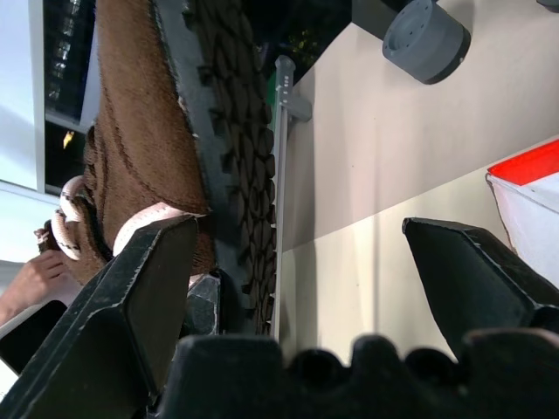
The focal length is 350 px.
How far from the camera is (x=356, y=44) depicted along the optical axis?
0.480 metres

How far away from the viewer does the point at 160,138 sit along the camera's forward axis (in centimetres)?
9.3

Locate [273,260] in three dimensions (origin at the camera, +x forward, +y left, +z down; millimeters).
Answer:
(145, 1, 22)

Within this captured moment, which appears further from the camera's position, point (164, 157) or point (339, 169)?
point (339, 169)

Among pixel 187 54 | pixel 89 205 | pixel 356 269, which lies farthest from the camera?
pixel 356 269

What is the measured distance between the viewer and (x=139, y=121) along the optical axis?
9.4 cm

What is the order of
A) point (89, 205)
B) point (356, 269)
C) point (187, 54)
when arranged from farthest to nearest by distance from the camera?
point (356, 269), point (89, 205), point (187, 54)

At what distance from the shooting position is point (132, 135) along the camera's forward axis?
0.096m

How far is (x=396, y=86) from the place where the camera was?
379mm

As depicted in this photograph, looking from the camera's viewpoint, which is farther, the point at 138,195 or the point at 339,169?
the point at 339,169

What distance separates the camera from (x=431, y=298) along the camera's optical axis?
0.092 meters

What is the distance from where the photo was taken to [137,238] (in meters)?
0.074

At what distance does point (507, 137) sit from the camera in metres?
0.249

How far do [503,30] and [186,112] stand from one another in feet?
1.001

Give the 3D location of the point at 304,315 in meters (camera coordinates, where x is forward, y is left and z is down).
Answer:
(0.409, -0.034, 0.127)

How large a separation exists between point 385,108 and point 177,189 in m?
0.341

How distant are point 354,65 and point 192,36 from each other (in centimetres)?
43.4

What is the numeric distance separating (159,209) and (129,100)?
0.030 meters

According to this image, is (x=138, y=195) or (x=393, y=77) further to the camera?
(x=393, y=77)

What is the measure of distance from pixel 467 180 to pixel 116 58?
26.2 centimetres

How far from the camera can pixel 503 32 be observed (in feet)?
0.916

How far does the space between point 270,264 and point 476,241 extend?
0.082 metres

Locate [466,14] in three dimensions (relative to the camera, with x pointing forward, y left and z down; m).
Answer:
(0.320, -0.179, -0.181)
